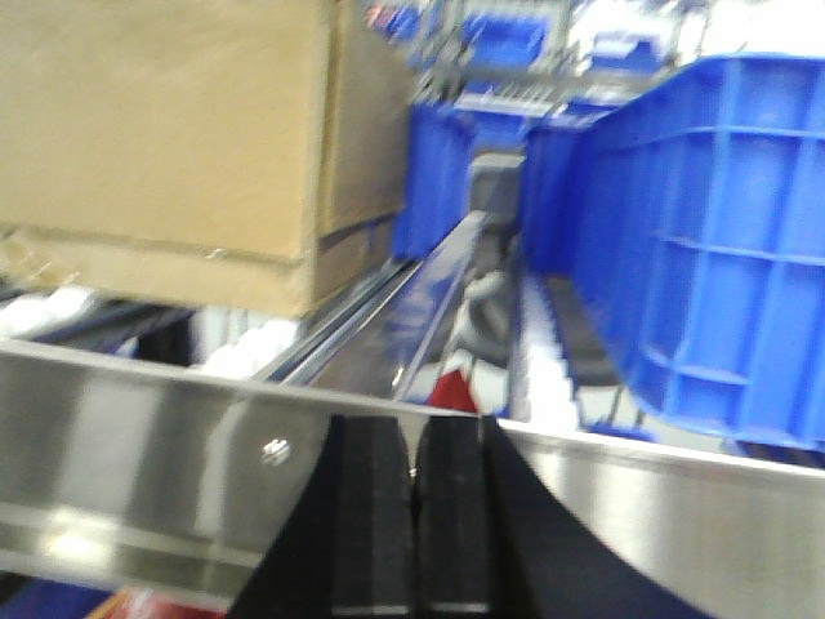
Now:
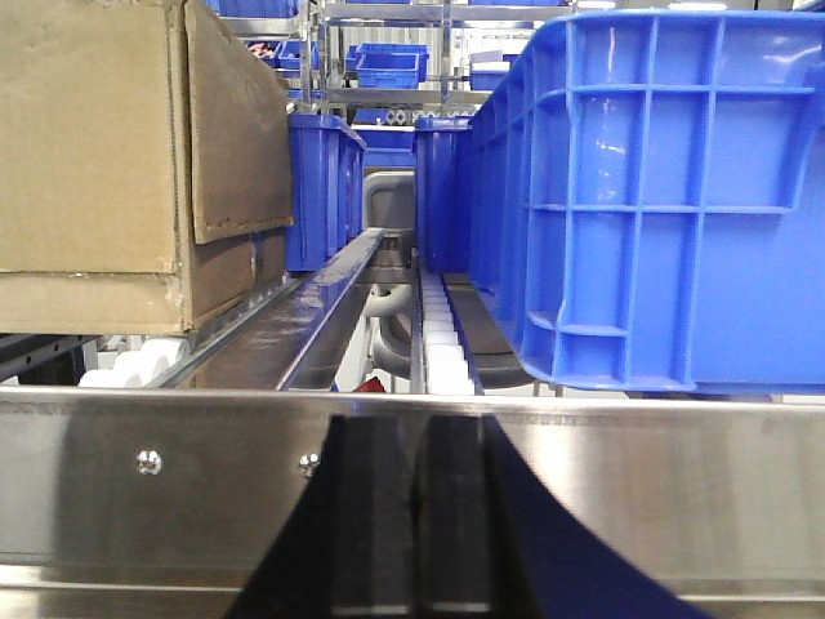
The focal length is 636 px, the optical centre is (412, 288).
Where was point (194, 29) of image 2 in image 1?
[345, 25]
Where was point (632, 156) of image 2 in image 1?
[779, 203]
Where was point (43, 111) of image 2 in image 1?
[199, 97]
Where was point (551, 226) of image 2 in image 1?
[679, 261]
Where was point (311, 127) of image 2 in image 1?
[430, 117]
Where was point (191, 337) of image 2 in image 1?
[307, 319]
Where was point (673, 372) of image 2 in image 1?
[792, 426]
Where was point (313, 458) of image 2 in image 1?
hidden
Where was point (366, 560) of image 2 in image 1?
on the gripper
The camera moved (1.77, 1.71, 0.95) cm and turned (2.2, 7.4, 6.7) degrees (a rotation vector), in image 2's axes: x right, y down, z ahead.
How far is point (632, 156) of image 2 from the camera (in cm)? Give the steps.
Same point in image 1: (779, 203)
Lens distortion: small
Without the rotation = (779, 203) rotated by (-2.2, -7.4, -6.7) degrees = (665, 197)
Parallax in y = 197 - 156 = 41 px
Pixels from centre = 197 - 288 = -91 px
Depth = (focal length · move down - pixels from centre · move ahead) / parallax = (636 · 1.71 - (-91) · 0.95) / 41 = (1087.56 - (-86.45)) / 41 = 1174.01 / 41 = 28.6 cm
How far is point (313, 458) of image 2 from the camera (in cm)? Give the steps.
Same point in image 1: hidden, so can't triangulate
Estimated depth ≈ 24.4 cm
